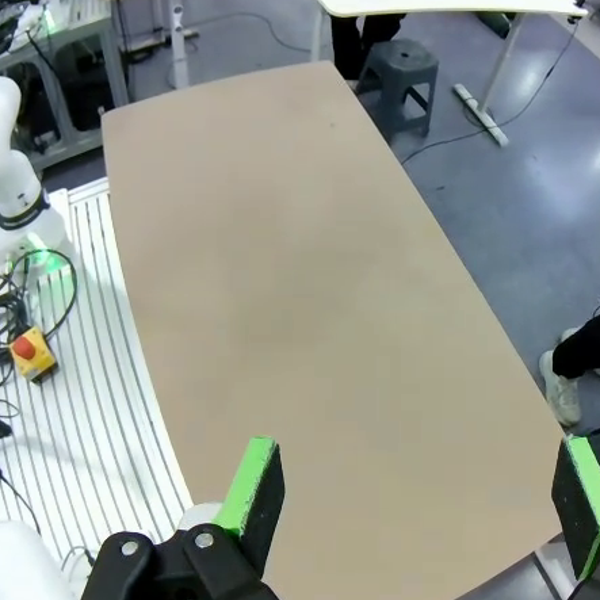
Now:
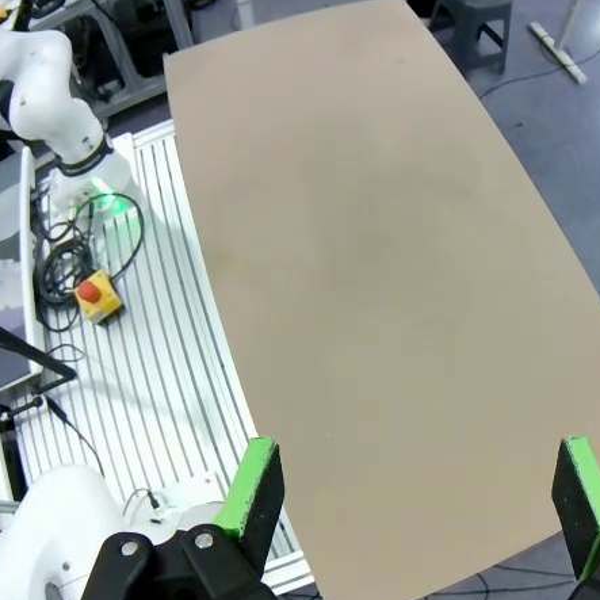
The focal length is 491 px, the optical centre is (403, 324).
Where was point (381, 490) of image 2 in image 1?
[312, 546]
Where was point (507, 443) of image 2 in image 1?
[433, 496]
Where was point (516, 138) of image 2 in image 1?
[439, 200]
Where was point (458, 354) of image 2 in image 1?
[382, 412]
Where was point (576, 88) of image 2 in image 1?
[497, 150]
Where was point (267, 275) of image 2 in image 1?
[196, 337]
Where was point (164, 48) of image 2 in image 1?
[100, 101]
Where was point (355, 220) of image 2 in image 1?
[281, 283]
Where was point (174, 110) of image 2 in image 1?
[108, 167]
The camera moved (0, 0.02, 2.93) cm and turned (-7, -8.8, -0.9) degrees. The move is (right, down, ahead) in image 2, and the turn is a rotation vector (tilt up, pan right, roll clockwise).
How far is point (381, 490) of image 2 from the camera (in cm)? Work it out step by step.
In image 1: (312, 546)
Lens distortion: too large to triangulate
Depth by eye ≈ 67.2 cm
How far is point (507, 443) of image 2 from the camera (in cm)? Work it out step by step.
In image 1: (433, 496)
Lens distortion: too large to triangulate
Depth by eye ≈ 70.7 cm
